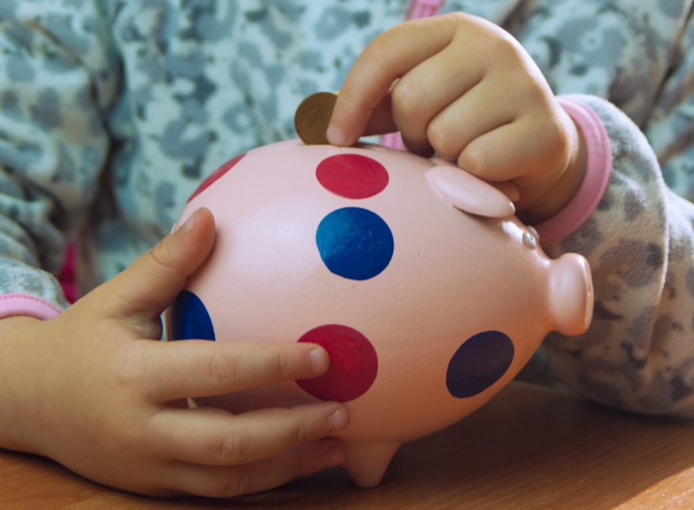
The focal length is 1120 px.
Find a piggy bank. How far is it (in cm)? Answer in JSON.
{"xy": [375, 286], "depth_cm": 33.2}
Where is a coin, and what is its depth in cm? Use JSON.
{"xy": [314, 117], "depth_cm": 38.4}
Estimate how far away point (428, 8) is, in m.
0.536
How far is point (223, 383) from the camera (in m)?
0.326
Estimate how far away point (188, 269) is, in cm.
34.0
